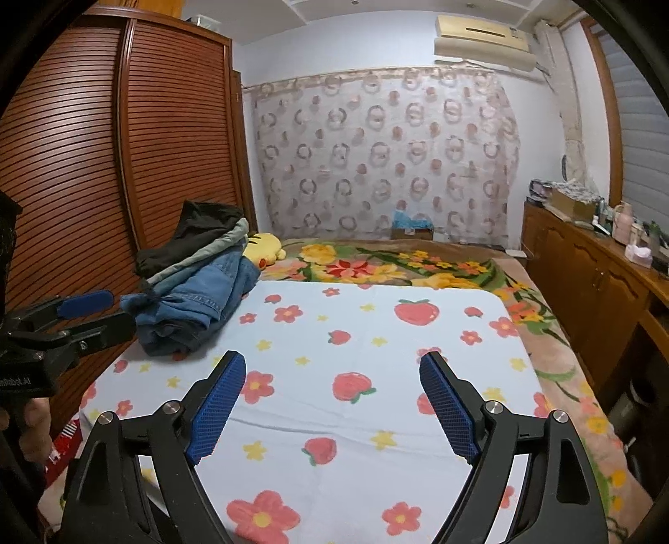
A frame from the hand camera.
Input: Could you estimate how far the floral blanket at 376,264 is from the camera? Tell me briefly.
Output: The floral blanket at 376,264 is at a depth of 1.25 m.
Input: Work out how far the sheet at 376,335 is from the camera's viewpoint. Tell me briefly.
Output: From where the picture was taken, the sheet at 376,335 is about 0.40 m away.
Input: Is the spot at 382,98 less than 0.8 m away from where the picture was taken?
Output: no
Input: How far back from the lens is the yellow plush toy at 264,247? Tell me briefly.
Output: The distance from the camera to the yellow plush toy at 264,247 is 1.23 m.
